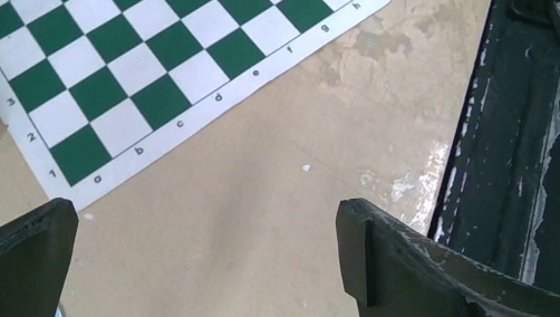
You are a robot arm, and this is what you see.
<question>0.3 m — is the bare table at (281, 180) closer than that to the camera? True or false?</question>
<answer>false</answer>
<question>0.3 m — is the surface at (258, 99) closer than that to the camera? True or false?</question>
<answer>false</answer>
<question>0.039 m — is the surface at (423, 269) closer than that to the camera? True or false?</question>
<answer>false</answer>
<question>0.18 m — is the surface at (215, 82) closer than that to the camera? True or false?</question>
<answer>false</answer>
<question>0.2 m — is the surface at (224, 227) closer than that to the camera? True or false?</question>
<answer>false</answer>
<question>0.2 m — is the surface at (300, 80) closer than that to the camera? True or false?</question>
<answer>false</answer>
